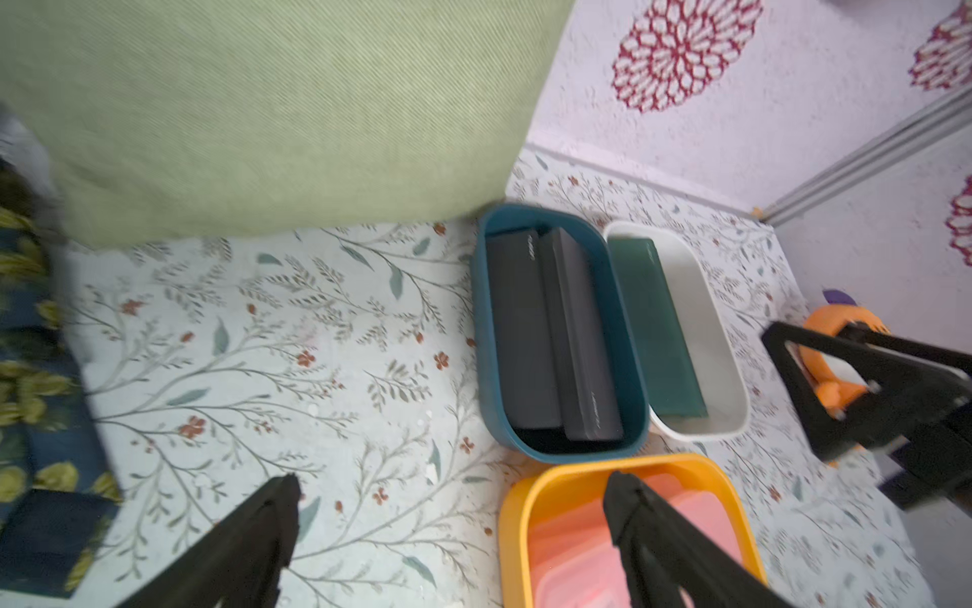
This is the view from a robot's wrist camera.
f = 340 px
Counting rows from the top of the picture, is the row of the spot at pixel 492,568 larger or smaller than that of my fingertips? The row number is larger for the spot at pixel 492,568.
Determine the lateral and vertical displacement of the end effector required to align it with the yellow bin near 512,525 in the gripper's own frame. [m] Needs 0.039 m right and 0.175 m down to point at the yellow bin near 512,525.
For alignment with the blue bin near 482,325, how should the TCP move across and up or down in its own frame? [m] To center the blue bin near 482,325 on the tool axis, the gripper moves 0.018 m right and 0.075 m down.
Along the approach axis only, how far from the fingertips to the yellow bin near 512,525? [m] About 0.098 m along the axis.
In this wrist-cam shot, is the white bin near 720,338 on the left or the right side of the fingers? Right, as far as I can tell.
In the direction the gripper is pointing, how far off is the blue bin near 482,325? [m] 0.212 m along the approach axis.
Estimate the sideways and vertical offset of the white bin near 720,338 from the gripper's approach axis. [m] The in-plane displacement from the gripper axis to the white bin near 720,338 amounts to 0.311 m right and 0.134 m down.
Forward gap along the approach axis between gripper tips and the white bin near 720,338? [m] 0.283 m forward.
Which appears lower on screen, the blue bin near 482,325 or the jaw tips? The jaw tips are lower in the 2D image.
